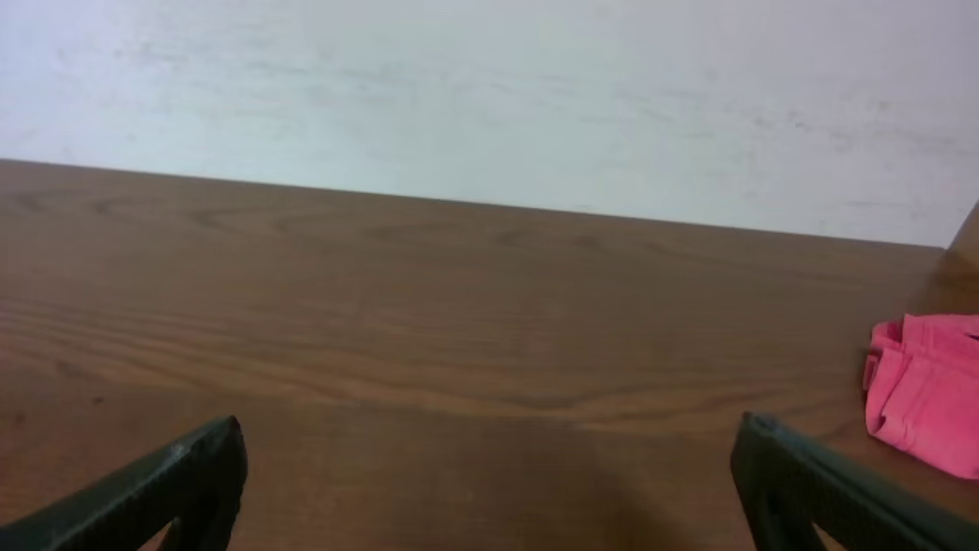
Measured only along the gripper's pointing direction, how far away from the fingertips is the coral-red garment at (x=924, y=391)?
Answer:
8.2 in or so.
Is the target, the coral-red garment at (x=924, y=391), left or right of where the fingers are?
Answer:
My answer: right.
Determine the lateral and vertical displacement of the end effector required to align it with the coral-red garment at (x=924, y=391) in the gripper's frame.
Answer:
The gripper should go 12.0 in to the right and 5.7 in down.
